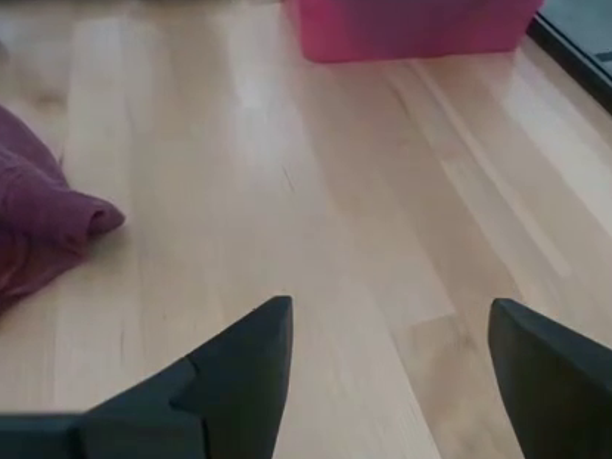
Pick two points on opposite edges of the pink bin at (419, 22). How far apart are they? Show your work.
Physical size ≈ 23.6 cm
Edge pixels: (292, 20), (527, 27)
Size in pixels = √((527 − 292)² + (27 − 20)²) = 235 px
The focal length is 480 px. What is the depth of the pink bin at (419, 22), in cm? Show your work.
Distance = focal length × physical size ÷ size in pixels = 480 × 23.6 ÷ 235 = 48.2 cm
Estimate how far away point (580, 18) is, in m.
2.256
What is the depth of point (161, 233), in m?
0.326
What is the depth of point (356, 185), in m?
0.368
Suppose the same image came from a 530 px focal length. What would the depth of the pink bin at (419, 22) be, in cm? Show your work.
Distance = focal length × physical size ÷ size in pixels = 530 × 23.6 ÷ 235 = 53.2 cm
